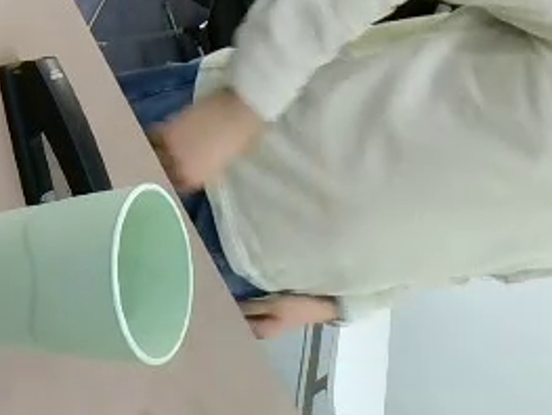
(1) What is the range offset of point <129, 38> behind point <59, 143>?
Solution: roughly 2.214 m
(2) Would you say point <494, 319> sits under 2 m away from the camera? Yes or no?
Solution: no
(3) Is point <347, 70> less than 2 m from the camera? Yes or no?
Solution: yes
